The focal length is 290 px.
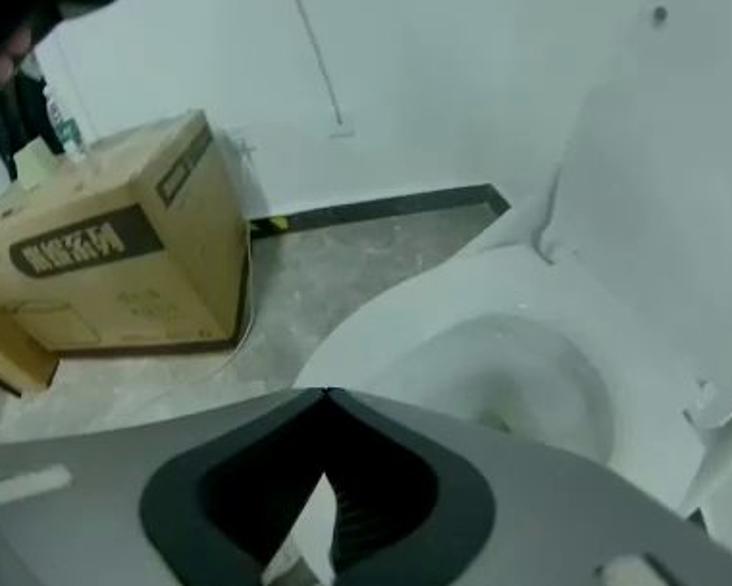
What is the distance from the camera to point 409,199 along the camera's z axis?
3.540ft

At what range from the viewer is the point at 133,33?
1.553 feet

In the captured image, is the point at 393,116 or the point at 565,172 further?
the point at 393,116

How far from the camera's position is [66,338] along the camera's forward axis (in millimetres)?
632

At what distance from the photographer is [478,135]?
3.074 ft

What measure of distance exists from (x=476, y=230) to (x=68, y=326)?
1.386 metres

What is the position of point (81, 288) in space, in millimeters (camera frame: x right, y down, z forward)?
(-651, 11, 494)

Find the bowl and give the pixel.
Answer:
[484,365]

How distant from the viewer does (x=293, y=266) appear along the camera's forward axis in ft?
3.218

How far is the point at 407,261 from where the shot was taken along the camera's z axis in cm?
97.7

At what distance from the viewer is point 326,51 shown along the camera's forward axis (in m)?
0.655

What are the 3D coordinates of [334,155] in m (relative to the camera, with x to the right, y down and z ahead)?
(-0.102, -0.467, 0.912)

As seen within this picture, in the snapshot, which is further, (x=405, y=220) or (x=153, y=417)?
(x=405, y=220)

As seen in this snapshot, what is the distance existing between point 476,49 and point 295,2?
0.563 meters

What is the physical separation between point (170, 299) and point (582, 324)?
74.8cm

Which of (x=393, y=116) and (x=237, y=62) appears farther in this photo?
(x=393, y=116)

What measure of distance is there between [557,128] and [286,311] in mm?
957

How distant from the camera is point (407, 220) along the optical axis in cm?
110.5
